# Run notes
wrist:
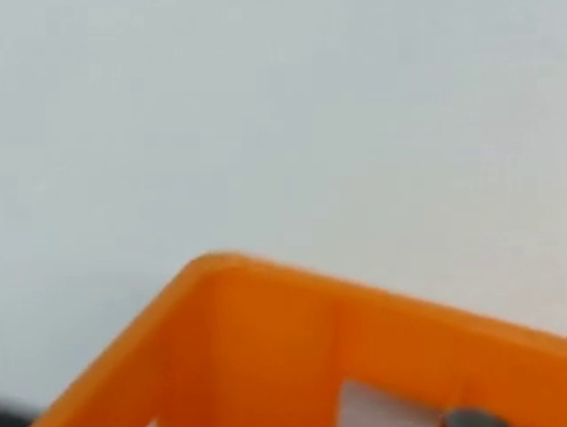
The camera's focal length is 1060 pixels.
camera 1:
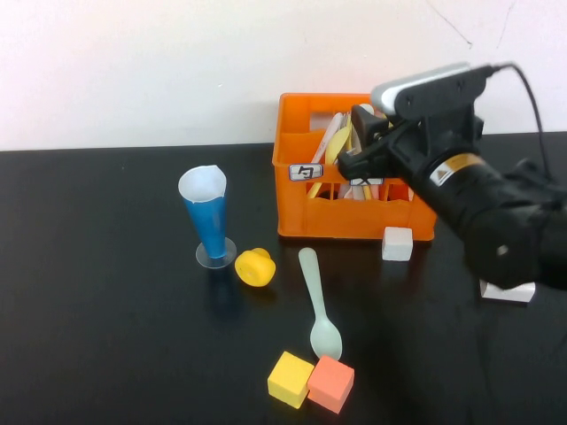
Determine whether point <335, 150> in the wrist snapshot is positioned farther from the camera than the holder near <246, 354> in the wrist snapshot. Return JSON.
{"value": true}
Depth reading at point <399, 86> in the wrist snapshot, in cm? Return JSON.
{"value_cm": 30.2}
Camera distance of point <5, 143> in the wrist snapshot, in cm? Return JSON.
{"value_cm": 36.1}
